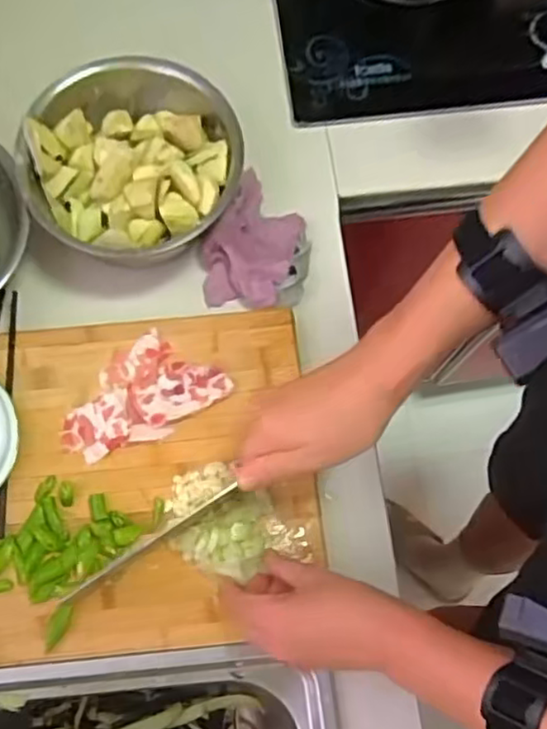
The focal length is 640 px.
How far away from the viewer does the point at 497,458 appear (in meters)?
0.929

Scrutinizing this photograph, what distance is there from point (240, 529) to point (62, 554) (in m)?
0.164

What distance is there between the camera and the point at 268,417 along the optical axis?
19.65 inches

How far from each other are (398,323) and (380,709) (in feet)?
1.160

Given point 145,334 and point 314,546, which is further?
point 145,334

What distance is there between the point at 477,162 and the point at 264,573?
0.509m

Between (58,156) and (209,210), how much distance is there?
0.510ft

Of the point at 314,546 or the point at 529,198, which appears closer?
the point at 529,198

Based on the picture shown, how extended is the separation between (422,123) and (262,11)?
0.283m

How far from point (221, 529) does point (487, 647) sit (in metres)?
0.242

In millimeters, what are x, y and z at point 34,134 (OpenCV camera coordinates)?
(-231, -209, 650)

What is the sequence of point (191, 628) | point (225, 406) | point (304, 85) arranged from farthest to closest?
point (304, 85) > point (225, 406) > point (191, 628)

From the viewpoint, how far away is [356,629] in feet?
1.484

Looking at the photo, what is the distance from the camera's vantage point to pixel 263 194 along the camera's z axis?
74.9 cm

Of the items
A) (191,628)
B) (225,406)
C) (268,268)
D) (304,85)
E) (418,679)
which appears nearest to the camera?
(418,679)

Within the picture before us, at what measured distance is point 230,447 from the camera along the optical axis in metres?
0.618

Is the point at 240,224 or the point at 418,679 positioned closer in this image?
the point at 418,679

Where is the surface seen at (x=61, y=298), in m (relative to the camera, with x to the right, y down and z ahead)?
(-0.224, -0.064, 0.681)

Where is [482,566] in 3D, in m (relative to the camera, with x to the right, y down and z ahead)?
(0.359, 0.359, 1.126)

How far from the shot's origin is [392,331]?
473 mm

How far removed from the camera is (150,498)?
0.586 metres

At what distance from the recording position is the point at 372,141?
814 mm

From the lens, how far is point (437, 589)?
4.379 feet
